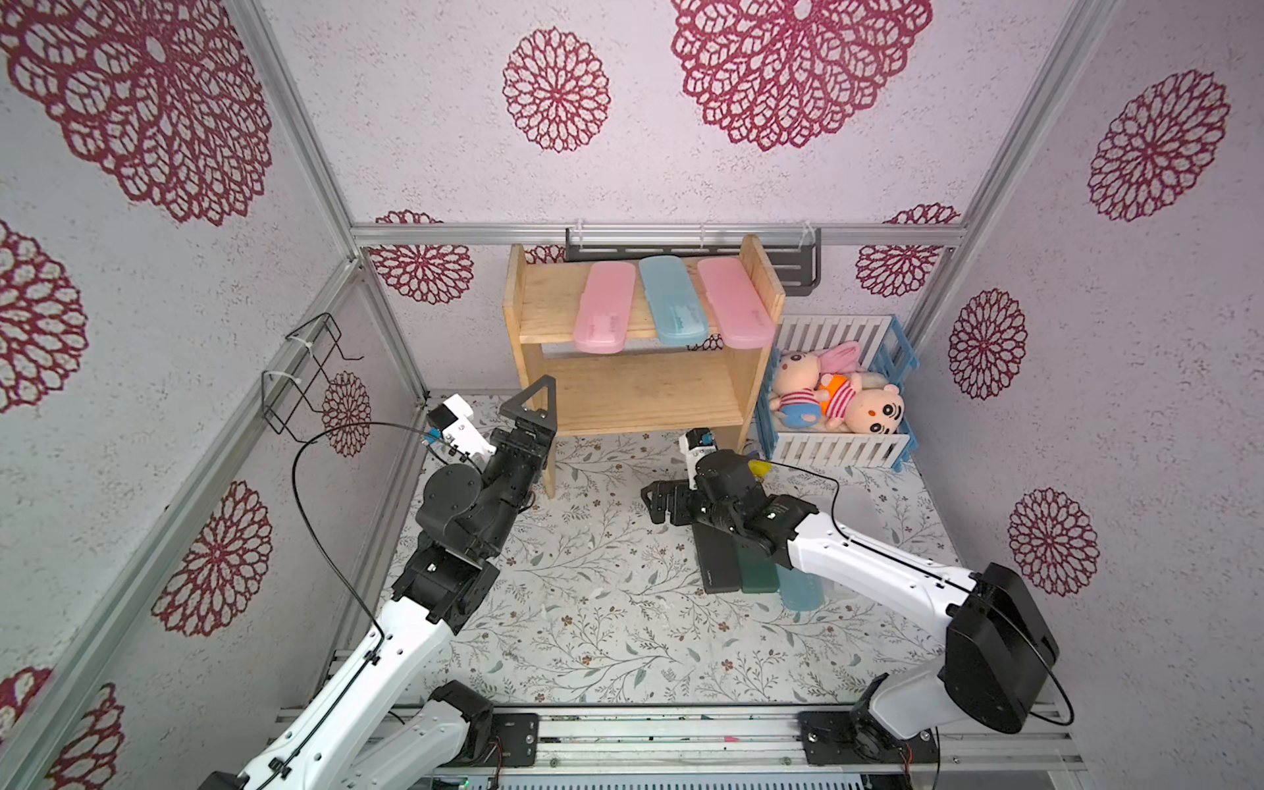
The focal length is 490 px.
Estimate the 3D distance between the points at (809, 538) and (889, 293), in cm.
77.9
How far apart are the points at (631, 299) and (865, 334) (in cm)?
65.8
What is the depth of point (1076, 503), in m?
0.749
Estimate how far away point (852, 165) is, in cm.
87.9
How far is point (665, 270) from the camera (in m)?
0.805
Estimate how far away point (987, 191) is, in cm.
88.3
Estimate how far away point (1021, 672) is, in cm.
43.5
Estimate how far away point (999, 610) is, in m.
0.484
